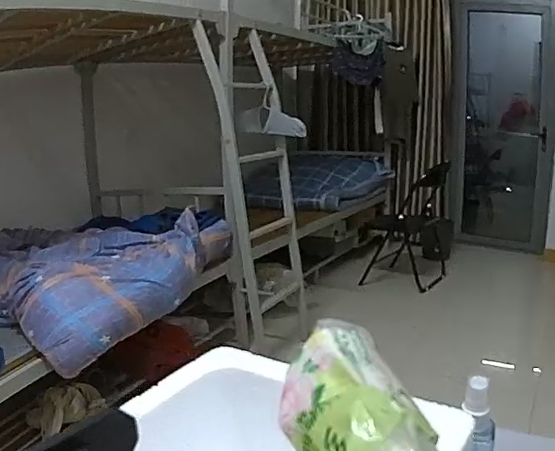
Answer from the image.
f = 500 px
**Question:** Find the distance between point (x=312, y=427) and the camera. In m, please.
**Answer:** 0.12 m

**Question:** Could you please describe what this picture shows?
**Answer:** It shows a dormitory-style room with metal bunk beds, plaid bedding, a dark folding chair and a glass door, with a green and pink plastic pack by a white tray and a small spray bottle in the foreground.

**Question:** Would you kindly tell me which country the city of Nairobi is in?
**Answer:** Kenya

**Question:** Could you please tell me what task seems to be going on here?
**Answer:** It isn't certain, but the task may involve handling the green plastic pack at the white tray.

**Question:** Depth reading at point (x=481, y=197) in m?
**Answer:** 3.73 m

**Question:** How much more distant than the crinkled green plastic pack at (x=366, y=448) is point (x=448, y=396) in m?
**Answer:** 1.65 m

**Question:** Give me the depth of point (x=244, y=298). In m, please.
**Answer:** 2.25 m

